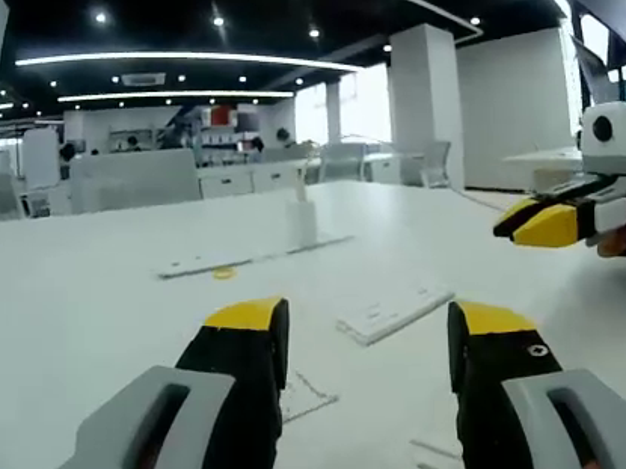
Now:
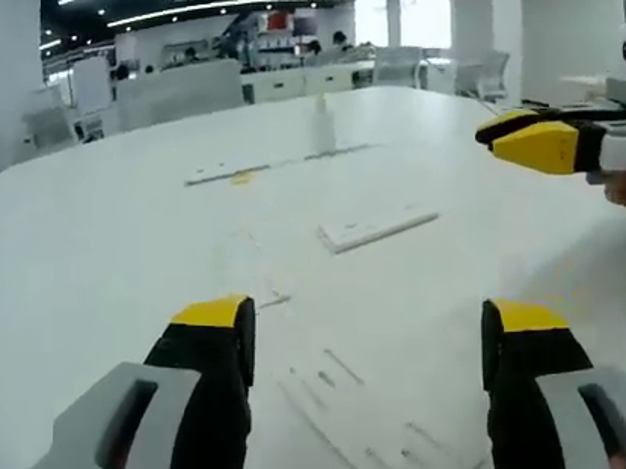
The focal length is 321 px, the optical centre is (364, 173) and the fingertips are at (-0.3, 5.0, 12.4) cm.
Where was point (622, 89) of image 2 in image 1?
[597, 162]
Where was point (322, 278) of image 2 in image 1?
[363, 372]
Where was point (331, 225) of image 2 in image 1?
[351, 316]
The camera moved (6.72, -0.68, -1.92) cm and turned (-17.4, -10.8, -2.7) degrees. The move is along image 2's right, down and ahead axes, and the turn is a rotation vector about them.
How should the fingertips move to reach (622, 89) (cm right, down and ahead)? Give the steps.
In image 1: (597, 162)
Lens distortion: too large to triangulate
Estimated depth ≈ 17.8 cm
Right of the camera ≈ 19.5 cm
Down from the camera ≈ -6.4 cm
From the fingertips = (right, down, depth) - fingertips = (19.5, -6.4, 17.8) - (-0.3, 5.0, 12.4) = (19.8, -11.4, 5.4) cm
Between the fingers? no
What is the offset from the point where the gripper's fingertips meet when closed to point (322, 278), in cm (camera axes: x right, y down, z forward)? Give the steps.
In image 1: (363, 372)
Lens distortion: large, but it mostly cancels out here
Corrected for the turn = (363, 372) rotated by (17.4, 10.8, 2.7) degrees = (415, 258)
Parallax in x = 415 - 322 = 93 px
Pixels from centre = 415 - 364 = 51 px
Depth = (focal length · move right - pixels from centre · move ahead) / parallax = (321 · 6.72 - 51 · (-1.92)) / 93 = (2157.12 - (-97.92)) / 93 = 2255.04 / 93 = 24.2 cm
Right of the camera ≈ -3.4 cm
Down from the camera ≈ 8.3 cm
From the fingertips = (right, down, depth) - fingertips = (-3.4, 8.3, 24.2) - (-0.3, 5.0, 12.4) = (-3.1, 3.3, 11.8) cm
Between the fingers? no
